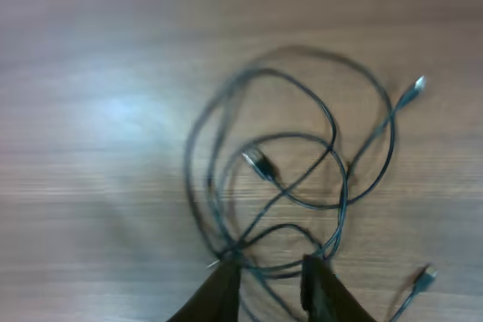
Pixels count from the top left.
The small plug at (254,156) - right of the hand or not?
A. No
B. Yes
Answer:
A
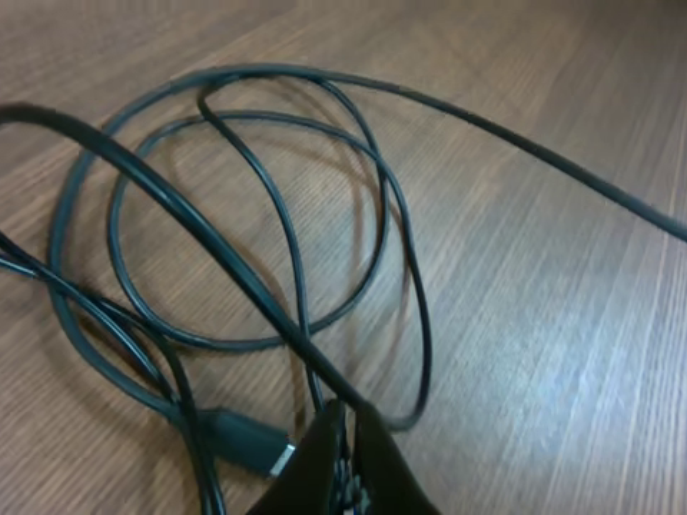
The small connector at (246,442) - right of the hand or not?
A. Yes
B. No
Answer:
B
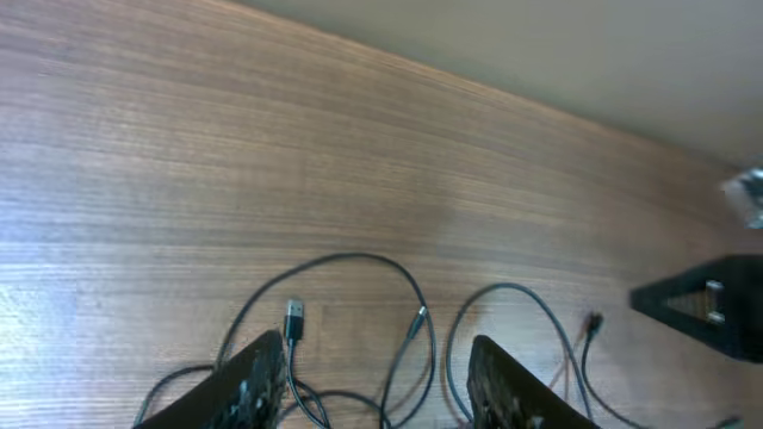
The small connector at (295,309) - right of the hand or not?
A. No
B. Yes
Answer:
A
